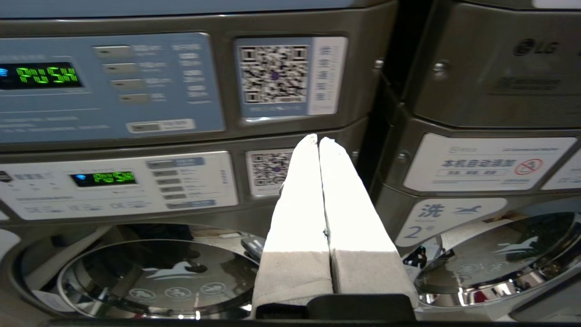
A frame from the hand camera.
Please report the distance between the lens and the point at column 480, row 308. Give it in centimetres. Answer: 88.5 centimetres
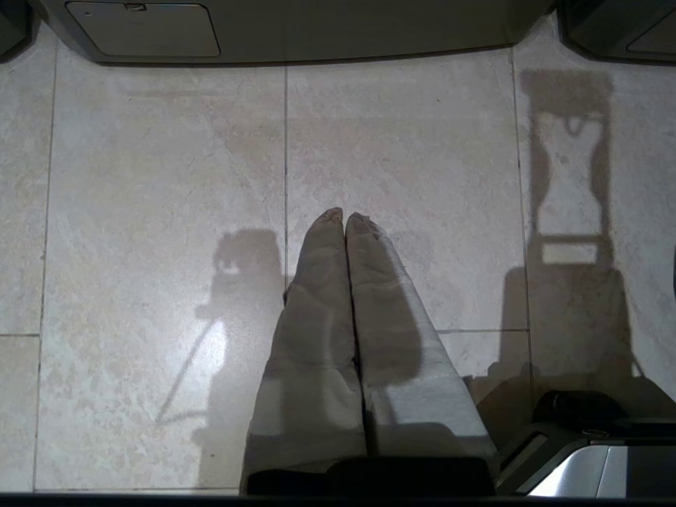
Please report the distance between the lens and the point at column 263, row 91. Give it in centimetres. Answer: 65.9 centimetres
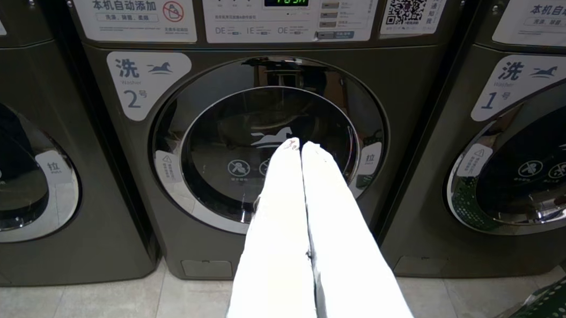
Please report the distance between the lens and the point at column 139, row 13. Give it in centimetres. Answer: 55.6 centimetres
